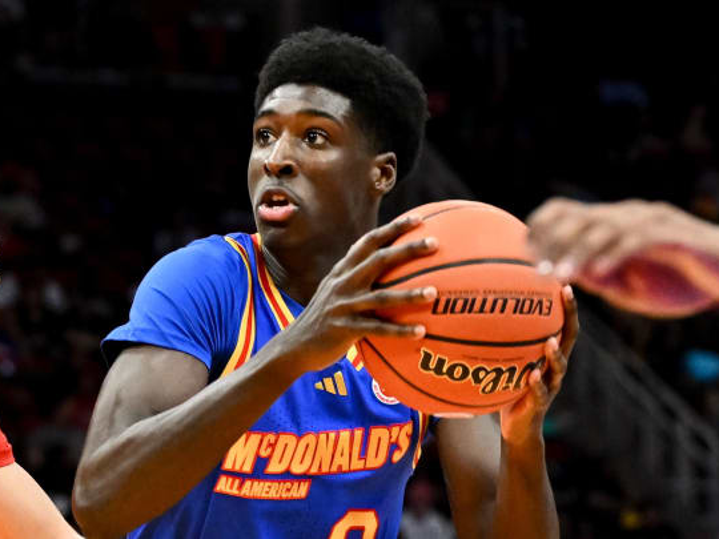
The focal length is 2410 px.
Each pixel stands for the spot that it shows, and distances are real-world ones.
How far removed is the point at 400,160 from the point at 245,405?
204cm

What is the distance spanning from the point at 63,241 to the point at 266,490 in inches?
652

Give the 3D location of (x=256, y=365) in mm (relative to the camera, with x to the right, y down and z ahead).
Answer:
(-218, 202, 5087)

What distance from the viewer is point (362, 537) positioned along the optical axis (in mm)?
6457

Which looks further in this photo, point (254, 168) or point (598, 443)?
point (598, 443)

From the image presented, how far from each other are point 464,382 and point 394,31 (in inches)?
831

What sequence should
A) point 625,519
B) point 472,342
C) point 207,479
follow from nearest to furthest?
point 472,342 → point 207,479 → point 625,519

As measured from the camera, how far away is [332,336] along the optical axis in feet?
15.8

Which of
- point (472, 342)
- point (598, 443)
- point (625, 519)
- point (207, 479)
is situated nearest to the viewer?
point (472, 342)

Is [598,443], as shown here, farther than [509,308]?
Yes

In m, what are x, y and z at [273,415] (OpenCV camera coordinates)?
(-0.22, 0.37, 6.16)

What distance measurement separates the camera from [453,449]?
6.98 meters

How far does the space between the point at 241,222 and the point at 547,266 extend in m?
22.5

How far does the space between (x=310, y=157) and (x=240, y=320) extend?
469 mm

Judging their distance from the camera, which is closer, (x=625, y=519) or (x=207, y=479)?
(x=207, y=479)

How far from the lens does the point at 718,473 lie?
20.8 m

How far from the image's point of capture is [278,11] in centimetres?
2751

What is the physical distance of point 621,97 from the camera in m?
32.9

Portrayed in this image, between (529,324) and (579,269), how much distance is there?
7.56 feet

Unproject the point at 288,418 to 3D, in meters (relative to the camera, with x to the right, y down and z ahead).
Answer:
(-0.18, 0.38, 6.20)

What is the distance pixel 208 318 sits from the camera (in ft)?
19.8

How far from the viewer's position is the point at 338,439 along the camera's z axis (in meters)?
6.29

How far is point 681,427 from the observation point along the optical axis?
71.6 ft
